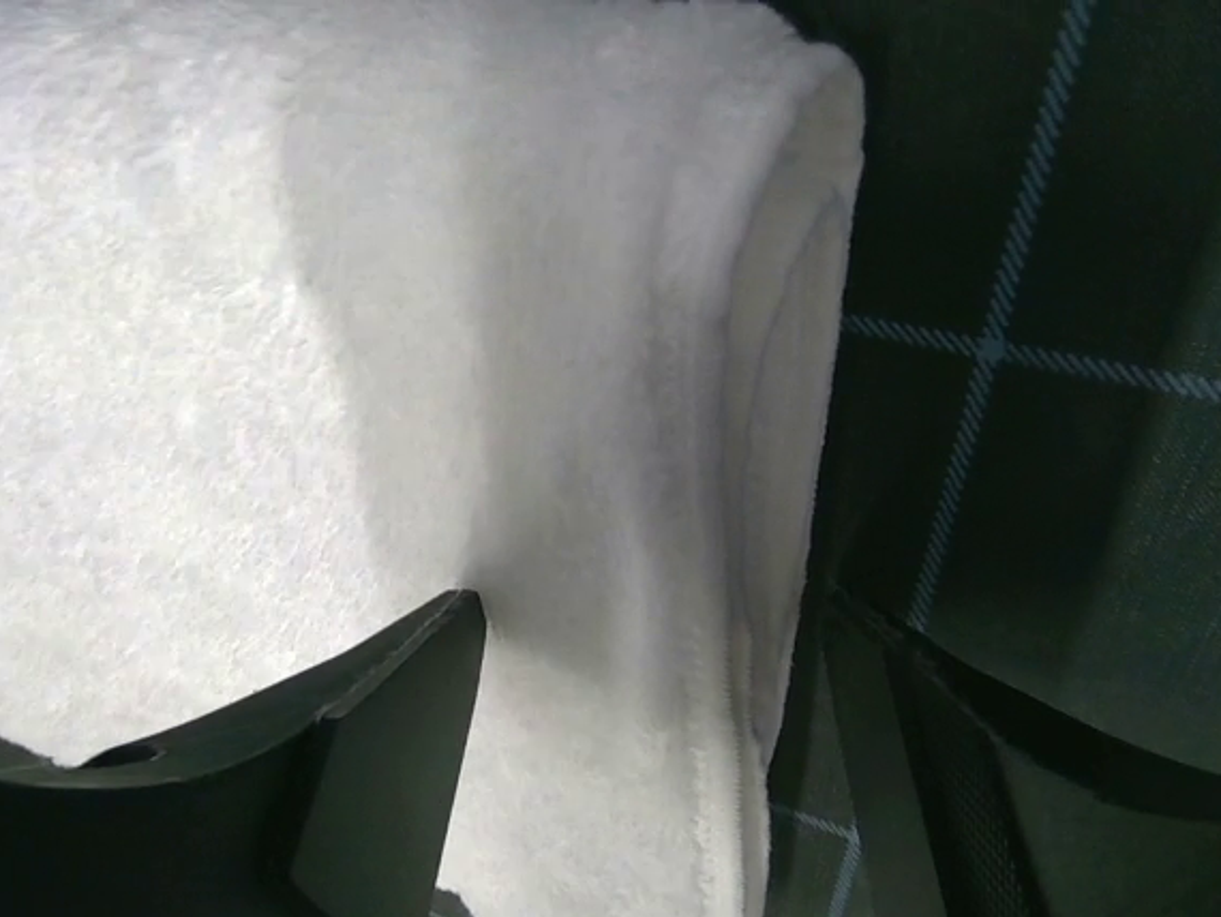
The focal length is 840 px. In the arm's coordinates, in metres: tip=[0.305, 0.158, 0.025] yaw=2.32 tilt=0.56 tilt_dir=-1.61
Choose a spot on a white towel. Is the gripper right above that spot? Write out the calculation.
White towel: pixel (386, 305)
Going straight down, the gripper lands at: (651, 614)
Offset right in the image ≈ -0.037 m
Offset up in the image ≈ 0.054 m
Image right, in the arm's axes = (cos(yaw), sin(yaw)) = (cos(2.32), sin(2.32)) = (-0.681, 0.732)
Image up, in the arm's axes = (-sin(yaw), cos(yaw)) = (-0.732, -0.681)
Move = offset right × image right + offset up × image up = -0.037 × (-0.681, 0.732) + 0.054 × (-0.732, -0.681) = (-0.014, -0.064) m
New position = tip + move = (0.305, 0.158) + (-0.014, -0.064) = (0.291, 0.094) m
Length of the move = √((-0.014)² + (-0.064)²) = 0.066 m
Lined up (within 0.02 m)? 0.066 ≥ 0.02, so no
